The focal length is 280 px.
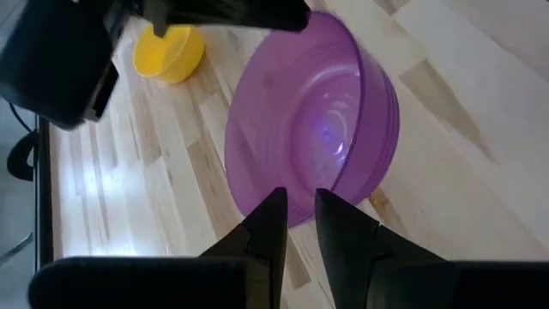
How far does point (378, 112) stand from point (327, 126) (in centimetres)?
4.7

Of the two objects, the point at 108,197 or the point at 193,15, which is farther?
the point at 108,197

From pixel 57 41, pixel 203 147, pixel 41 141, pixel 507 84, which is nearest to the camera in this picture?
pixel 57 41

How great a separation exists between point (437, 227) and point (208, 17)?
0.237 meters

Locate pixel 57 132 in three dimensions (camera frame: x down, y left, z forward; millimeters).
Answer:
(-53, 470, 590)

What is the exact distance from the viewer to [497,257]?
0.699 feet

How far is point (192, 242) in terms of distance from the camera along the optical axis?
0.348 metres

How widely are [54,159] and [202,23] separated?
1.944 feet

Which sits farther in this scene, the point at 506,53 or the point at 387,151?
the point at 506,53

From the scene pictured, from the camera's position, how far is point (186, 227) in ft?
1.180

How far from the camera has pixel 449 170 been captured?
0.799 ft

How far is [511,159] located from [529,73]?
0.079m

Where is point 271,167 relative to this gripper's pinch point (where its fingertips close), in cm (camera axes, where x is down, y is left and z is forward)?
(-1.2, 1.4, 7.7)

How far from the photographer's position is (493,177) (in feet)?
0.747

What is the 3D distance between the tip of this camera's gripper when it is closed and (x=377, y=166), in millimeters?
46

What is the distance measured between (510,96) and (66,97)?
0.312m

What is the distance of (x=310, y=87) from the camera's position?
182 mm

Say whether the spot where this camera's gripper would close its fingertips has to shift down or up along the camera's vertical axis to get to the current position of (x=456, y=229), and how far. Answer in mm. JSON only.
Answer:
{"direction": "down", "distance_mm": 41}

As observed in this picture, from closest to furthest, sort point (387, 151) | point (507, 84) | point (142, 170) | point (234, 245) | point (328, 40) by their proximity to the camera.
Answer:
1. point (234, 245)
2. point (387, 151)
3. point (328, 40)
4. point (507, 84)
5. point (142, 170)

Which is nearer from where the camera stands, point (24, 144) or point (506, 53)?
point (506, 53)

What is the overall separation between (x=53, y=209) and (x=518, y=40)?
2.361 ft

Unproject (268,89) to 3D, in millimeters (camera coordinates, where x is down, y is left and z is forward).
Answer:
(-46, 5, 189)

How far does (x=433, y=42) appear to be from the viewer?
28.2 centimetres

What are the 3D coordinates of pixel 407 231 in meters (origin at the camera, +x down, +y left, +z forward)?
(0.066, -0.116, 0.245)

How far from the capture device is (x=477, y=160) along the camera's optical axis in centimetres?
23.6

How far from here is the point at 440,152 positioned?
25.1 cm

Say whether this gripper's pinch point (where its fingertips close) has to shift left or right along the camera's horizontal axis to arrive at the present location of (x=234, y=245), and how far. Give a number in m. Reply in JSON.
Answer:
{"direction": "left", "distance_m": 0.020}
